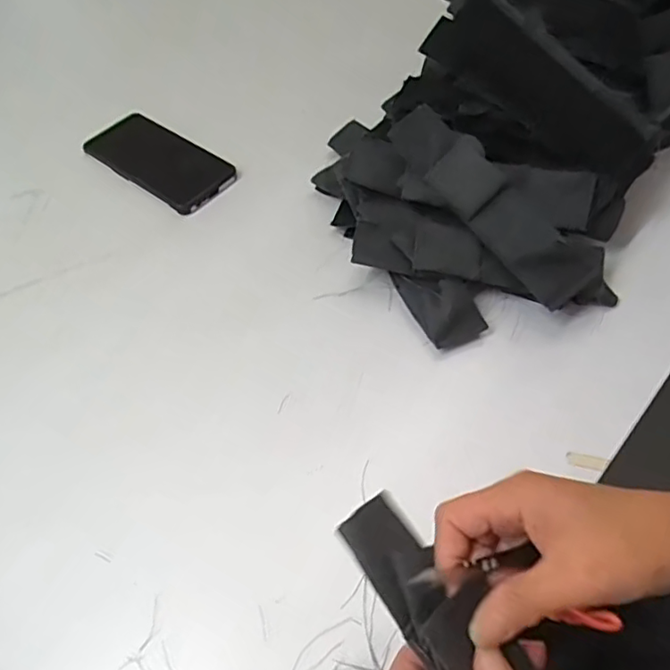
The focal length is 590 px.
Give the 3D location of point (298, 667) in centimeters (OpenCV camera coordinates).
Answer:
(-2.1, 19.5, 34.5)

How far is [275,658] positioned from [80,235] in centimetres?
42.2

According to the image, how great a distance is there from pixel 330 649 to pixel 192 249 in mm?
358

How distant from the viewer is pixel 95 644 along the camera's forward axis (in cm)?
35.9

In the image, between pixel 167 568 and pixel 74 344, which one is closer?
pixel 167 568

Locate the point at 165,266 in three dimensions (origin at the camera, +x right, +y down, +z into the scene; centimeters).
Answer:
(-15.5, -6.3, 54.1)

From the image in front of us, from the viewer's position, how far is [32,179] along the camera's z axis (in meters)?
0.638

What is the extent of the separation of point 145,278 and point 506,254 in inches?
12.52

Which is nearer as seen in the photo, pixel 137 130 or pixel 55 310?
pixel 55 310

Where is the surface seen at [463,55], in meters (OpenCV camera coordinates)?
(0.114, -0.249, 0.525)

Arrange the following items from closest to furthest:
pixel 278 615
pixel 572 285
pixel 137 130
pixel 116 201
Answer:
pixel 278 615 → pixel 572 285 → pixel 116 201 → pixel 137 130

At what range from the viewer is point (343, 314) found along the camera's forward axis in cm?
49.7

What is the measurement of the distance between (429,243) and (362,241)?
0.055 metres

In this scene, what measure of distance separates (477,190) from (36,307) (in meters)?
0.400

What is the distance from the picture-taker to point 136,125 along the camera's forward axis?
0.663m

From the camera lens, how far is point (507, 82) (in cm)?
50.1

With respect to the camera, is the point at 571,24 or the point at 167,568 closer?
the point at 167,568

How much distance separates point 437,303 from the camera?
0.470 metres

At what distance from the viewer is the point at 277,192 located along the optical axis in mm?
597

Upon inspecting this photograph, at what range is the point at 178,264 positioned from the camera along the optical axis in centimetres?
54.1

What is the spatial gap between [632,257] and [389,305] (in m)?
0.218

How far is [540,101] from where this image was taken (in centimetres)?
48.5

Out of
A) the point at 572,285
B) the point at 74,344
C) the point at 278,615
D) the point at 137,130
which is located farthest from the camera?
the point at 137,130
